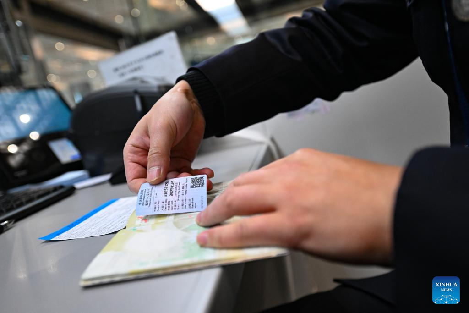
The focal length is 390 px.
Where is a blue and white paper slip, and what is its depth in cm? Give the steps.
Location: (98, 221)
Edge pixels: (40, 238), (134, 206)
Span in pixels = sqrt((134 - 40)^2 + (238 - 206)^2) = 99 px
Real span: about 11.0 cm
Distance = focal length * real span / span in pixels = 390 * 11.0 / 99 = 43.3 cm
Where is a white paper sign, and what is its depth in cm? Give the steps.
Location: (147, 61)
Edge pixels: (100, 72), (181, 54)
Span in pixels = sqrt((181 - 100)^2 + (72 - 54)^2) = 83 px
Real span: about 21.4 cm
Distance = focal length * real span / span in pixels = 390 * 21.4 / 83 = 100.6 cm
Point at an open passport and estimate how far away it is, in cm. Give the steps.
Location: (164, 249)
Edge pixels: (86, 267), (288, 250)
Span in pixels = sqrt((288 - 86)^2 + (267 - 250)^2) = 203 px
Real span: about 15.9 cm
Distance = focal length * real span / span in pixels = 390 * 15.9 / 203 = 30.5 cm
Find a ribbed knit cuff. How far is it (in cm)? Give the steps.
Location: (206, 100)
Edge pixels: (192, 67), (220, 133)
Span in pixels = sqrt((220 - 192)^2 + (133 - 67)^2) = 72 px
Real span: about 9.8 cm
Distance = focal length * real span / span in pixels = 390 * 9.8 / 72 = 53.1 cm
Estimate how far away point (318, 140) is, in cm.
89.5
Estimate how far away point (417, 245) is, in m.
0.253
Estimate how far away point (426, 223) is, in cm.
25.5
